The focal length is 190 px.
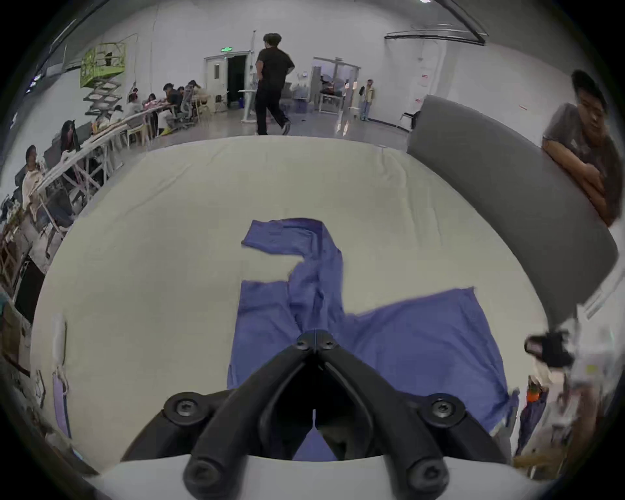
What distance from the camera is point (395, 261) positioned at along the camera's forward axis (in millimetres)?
406

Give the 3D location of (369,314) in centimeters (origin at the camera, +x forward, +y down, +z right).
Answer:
(30.8, 11.4, 10.0)

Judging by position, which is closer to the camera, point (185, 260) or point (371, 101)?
point (185, 260)

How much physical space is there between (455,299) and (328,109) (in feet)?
23.990

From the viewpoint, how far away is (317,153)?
80.5 centimetres

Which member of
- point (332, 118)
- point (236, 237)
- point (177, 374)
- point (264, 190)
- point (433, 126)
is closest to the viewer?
point (177, 374)

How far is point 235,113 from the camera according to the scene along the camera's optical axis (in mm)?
4114

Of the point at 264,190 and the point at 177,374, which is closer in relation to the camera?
the point at 177,374

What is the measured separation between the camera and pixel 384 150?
41.55 inches

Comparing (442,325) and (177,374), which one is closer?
(177,374)

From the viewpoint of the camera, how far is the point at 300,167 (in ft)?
2.178

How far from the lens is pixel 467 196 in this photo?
766 millimetres

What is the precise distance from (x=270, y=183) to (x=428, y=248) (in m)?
0.513

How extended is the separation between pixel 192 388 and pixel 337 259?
353 mm

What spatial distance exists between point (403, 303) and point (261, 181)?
533mm

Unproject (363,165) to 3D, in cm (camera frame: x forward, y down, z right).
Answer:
(78.3, -39.7, 23.4)

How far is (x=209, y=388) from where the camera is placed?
0.195 metres

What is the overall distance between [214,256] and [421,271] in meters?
0.466

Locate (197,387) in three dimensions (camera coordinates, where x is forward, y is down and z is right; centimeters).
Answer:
(19.0, 20.3, -17.1)

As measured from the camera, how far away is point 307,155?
2.532ft

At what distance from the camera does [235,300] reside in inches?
11.65

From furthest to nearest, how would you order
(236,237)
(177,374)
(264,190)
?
1. (264,190)
2. (236,237)
3. (177,374)

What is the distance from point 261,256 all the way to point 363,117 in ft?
24.279
